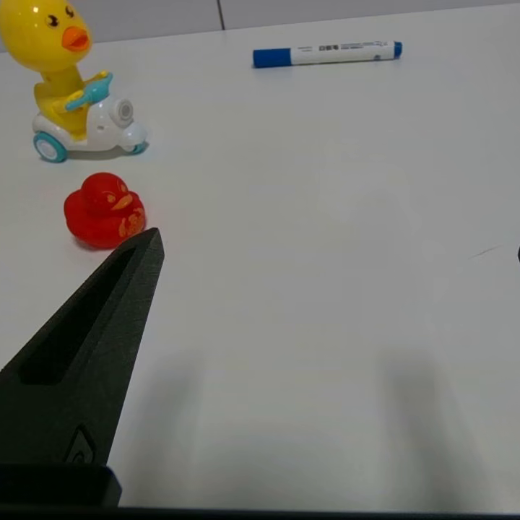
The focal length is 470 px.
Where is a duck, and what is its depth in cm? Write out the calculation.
Location: (104, 210)
Edges: (79, 239), (128, 190)
Apparent size = sqrt((128 - 79)^2 + (239 - 190)^2) = 69 px
Physical size: about 4.2 cm
Distance = focal length * physical size / apparent size = 470 * 4.2 / 69 = 28.6 cm
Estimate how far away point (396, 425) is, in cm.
19.1
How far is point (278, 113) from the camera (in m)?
0.394
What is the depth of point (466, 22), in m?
0.508
